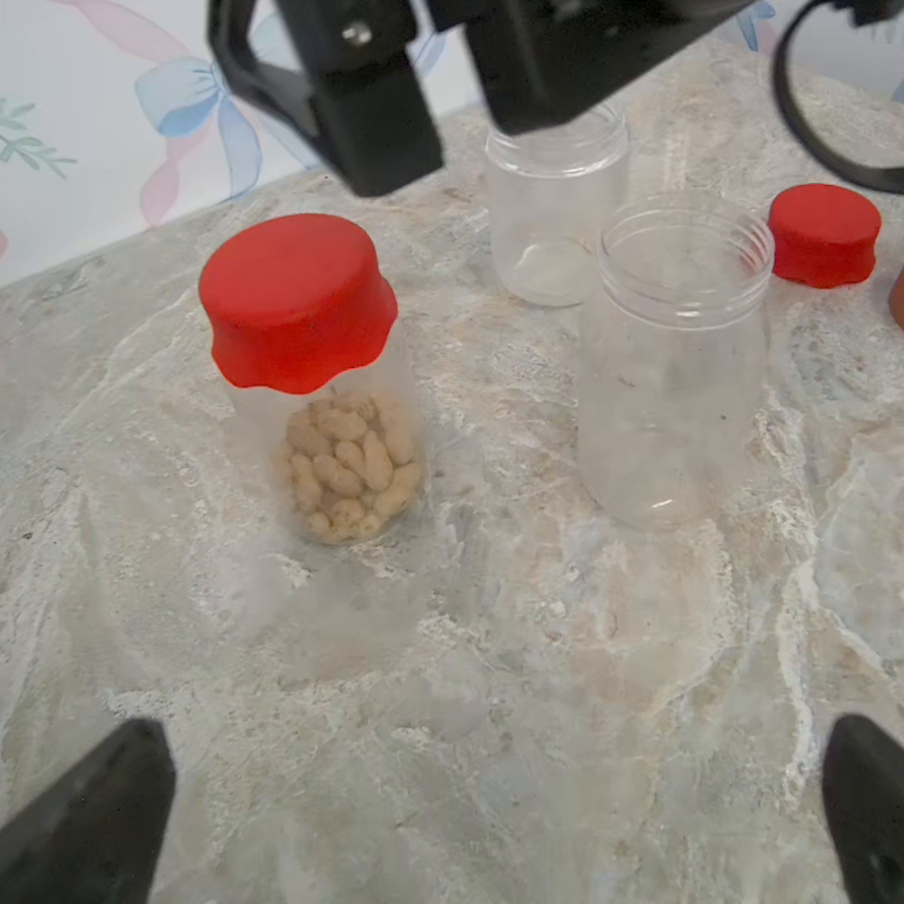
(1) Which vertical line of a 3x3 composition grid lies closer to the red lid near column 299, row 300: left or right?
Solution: left
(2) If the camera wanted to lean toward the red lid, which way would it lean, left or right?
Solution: left
